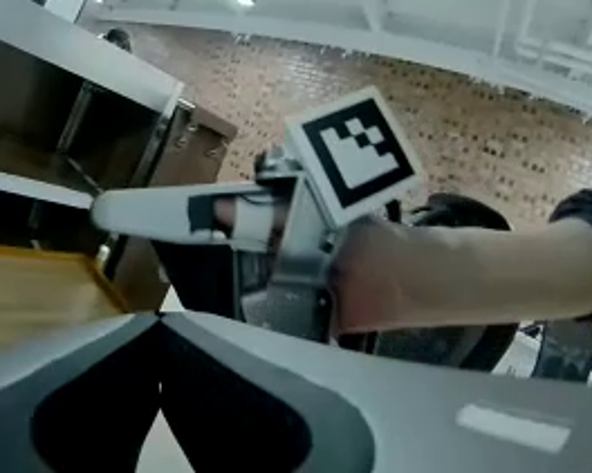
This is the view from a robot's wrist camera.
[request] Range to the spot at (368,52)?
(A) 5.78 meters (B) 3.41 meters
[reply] B
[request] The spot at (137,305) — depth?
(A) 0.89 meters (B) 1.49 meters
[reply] A
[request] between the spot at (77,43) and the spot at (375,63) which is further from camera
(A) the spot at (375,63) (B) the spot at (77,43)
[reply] A
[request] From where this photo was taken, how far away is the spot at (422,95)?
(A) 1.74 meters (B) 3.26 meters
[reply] B
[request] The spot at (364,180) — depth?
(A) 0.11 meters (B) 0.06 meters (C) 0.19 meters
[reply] C
